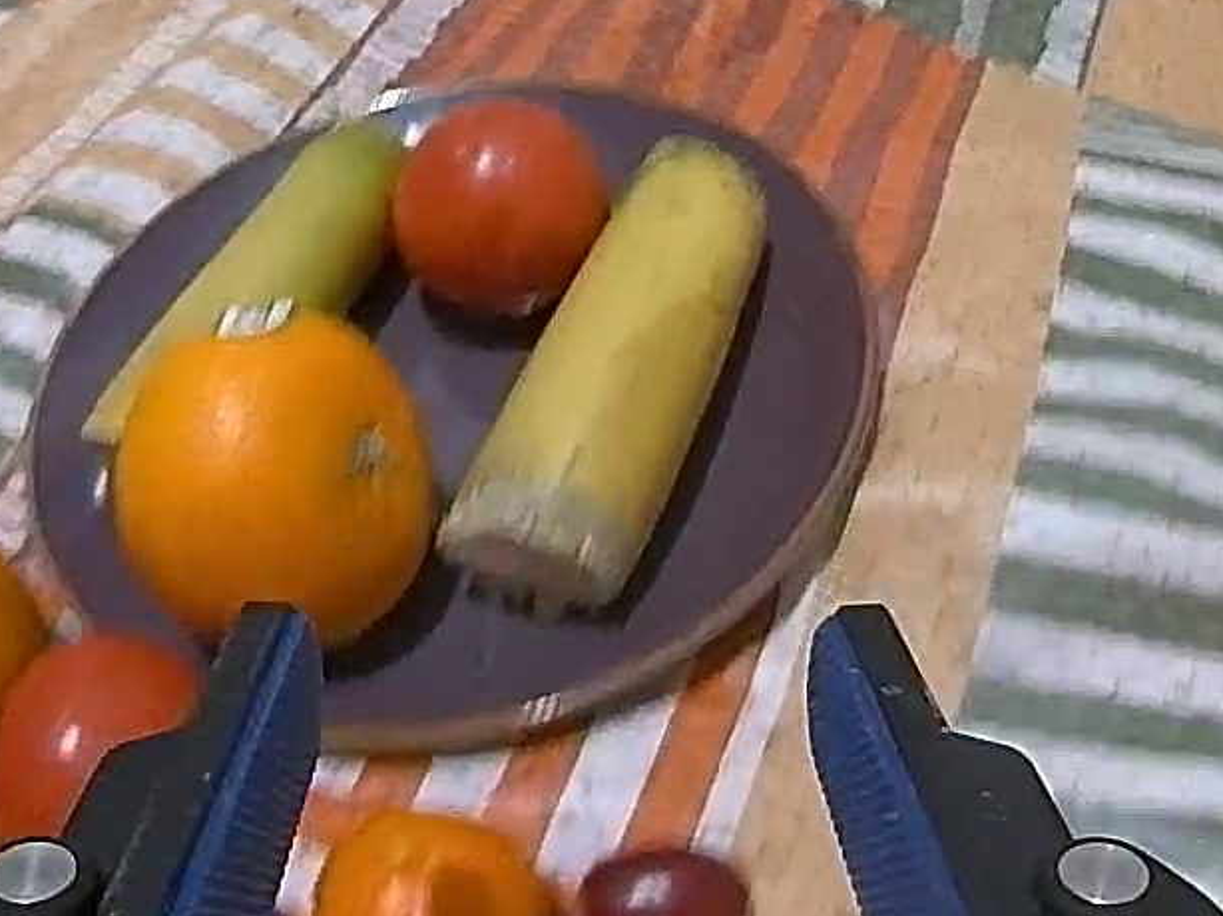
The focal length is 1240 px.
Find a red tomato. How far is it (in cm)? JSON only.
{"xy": [494, 198], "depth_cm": 26.8}
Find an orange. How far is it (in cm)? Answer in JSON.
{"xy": [273, 472], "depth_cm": 20.7}
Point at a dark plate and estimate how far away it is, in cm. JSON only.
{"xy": [791, 457], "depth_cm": 23.8}
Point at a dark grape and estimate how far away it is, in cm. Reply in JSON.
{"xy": [666, 905], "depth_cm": 18.1}
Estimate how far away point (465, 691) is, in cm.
21.4
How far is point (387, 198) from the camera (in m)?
0.29
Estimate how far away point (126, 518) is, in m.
0.21
